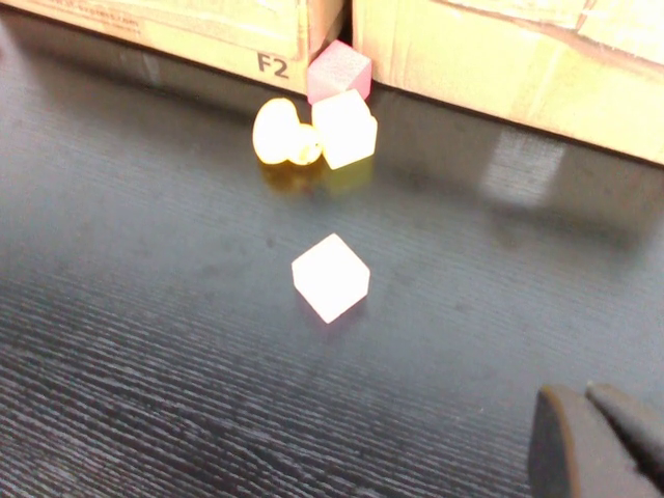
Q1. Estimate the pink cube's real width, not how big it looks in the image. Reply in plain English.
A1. The width of the pink cube is 5 centimetres.

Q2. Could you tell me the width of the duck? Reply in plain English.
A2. The duck is roughly 5 centimetres across.

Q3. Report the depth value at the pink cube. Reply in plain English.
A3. From where the picture was taken, the pink cube is about 40 centimetres away.

